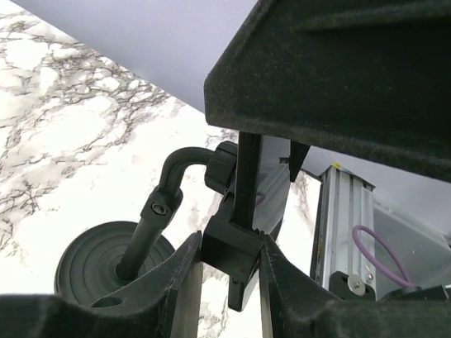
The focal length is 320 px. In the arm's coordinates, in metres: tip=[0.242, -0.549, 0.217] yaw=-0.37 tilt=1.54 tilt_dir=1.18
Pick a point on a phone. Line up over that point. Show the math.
Phone: pixel (267, 186)
Spot straight below the gripper: (232, 243)
Gap right in the picture ≈ 0.002 m
Gap up in the picture ≈ 0.011 m
Picture right, in the arm's axes = (cos(yaw), sin(yaw)) = (cos(-0.37), sin(-0.37)) = (0.932, -0.362)
Picture up, in the arm's axes = (-sin(yaw), cos(yaw)) = (0.362, 0.932)
Move = gap right × picture right + gap up × picture up = 0.002 × (0.932, -0.362) + 0.011 × (0.362, 0.932) = (0.006, 0.010) m
Target = tip + move = (0.242, -0.549) + (0.006, 0.010) = (0.248, -0.539) m
Distance to move = √(0.006² + 0.010²) = 0.012 m
Already lined up (within 0.02 m)? 0.012 < 0.02, so yes
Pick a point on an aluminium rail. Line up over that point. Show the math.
Aluminium rail: pixel (343, 231)
Spot straight below the gripper: (232, 243)
Gap right in the picture ≈ 0.266 m
Gap up in the picture ≈ 0.188 m
Picture right, in the arm's axes = (cos(yaw), sin(yaw)) = (cos(-0.37), sin(-0.37)) = (0.932, -0.362)
Picture up, in the arm's axes = (-sin(yaw), cos(yaw)) = (0.362, 0.932)
Move = gap right × picture right + gap up × picture up = 0.266 × (0.932, -0.362) + 0.188 × (0.362, 0.932) = (0.316, 0.079) m
Target = tip + move = (0.242, -0.549) + (0.316, 0.079) = (0.558, -0.470) m
Distance to move = √(0.316² + 0.079²) = 0.326 m
Already lined up (within 0.02 m)? 0.326 ≥ 0.02, so no
